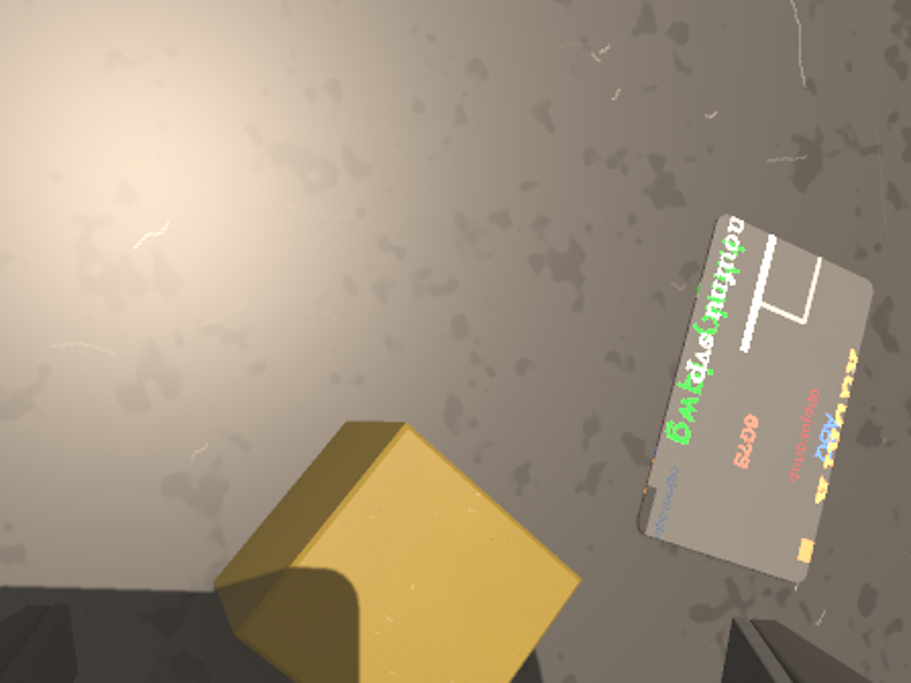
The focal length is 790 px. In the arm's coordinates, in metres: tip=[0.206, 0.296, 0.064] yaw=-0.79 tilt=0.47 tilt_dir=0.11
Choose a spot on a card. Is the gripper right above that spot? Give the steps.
Card: at (757, 402)
Going straight down, the gripper lands at: (364, 614)
Offset right in the image ~ 0.117 m
Offset up in the image ~ 0.037 m
Image right, in the arm's axes = (cos(yaw), sin(yaw)) = (cos(-0.79), sin(-0.79)) = (0.704, -0.710)
Image up, in the arm's axes = (-sin(yaw), cos(yaw)) = (0.710, 0.704)
Move = offset right * image right + offset up * image up = 0.117 * (0.704, -0.710) + 0.037 * (0.710, 0.704) = (0.109, -0.057) m
Target = tip + move = (0.206, 0.296) + (0.109, -0.057) = (0.315, 0.239) m
Length of the move = sqrt(0.109**2 + (-0.057)**2) = 0.123 m
Lined up (within 0.02 m)? 0.123 >= 0.02, so no
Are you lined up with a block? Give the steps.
Block: at (394, 592)
Going straight down, the gripper lands at: (364, 614)
Offset right in the image ~ 0.005 m
Offset up in the image ~ 0.004 m
Image right, in the arm's axes = (cos(yaw), sin(yaw)) = (cos(-0.79), sin(-0.79)) = (0.704, -0.710)
Image up, in the arm's axes = (-sin(yaw), cos(yaw)) = (0.710, 0.704)
Move = offset right * image right + offset up * image up = 0.005 * (0.704, -0.710) + 0.004 * (0.710, 0.704) = (0.006, -0.001) m
Target = tip + move = (0.206, 0.296) + (0.006, -0.001) = (0.212, 0.295) m
Length of the move = sqrt(0.006**2 + (-0.001)**2) = 0.006 m
Lined up (within 0.02 m)? 0.006 < 0.02, so yes
